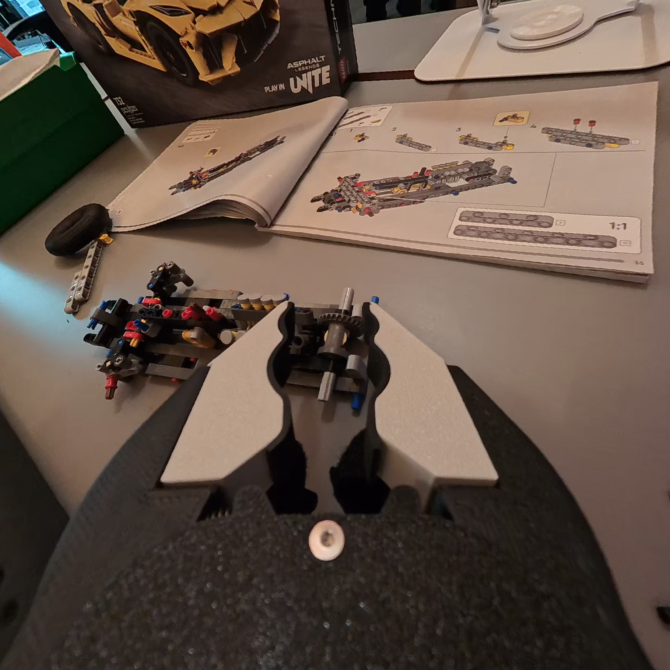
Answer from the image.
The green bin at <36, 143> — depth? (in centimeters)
approx. 41 centimeters
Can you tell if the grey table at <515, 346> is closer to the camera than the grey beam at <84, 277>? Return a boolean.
true
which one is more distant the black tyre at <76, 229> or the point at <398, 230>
the black tyre at <76, 229>
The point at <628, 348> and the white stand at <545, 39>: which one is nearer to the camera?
the point at <628, 348>
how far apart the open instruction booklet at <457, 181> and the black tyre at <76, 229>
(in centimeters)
approx. 38 centimeters
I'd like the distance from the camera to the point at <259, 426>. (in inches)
approx. 3 inches
